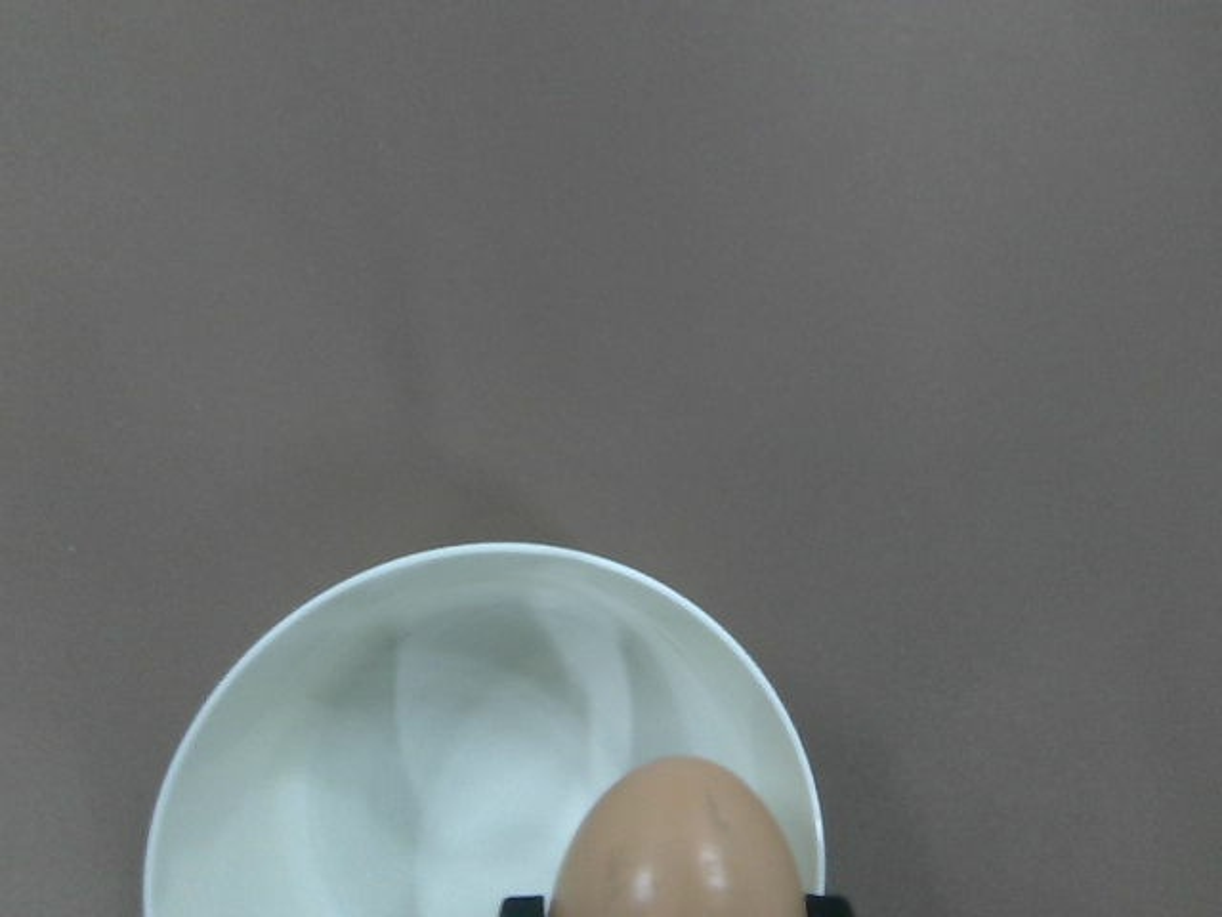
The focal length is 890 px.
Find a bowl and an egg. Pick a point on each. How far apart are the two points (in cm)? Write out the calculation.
Bowl: at (405, 753), depth: about 19.9 cm
Egg: at (676, 841), depth: about 14.3 cm
Offset in the image plane: about 5.7 cm
Depth offset = 19.9 - 14.3 = 5.6 cm
Straight-line distance = sqrt(offset in the image plane^2 + depth offset^2) = sqrt(5.7^2 + 5.6^2) = 8.0 cm
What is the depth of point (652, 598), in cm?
17.6
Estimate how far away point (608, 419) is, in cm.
21.1
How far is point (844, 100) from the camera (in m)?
0.219
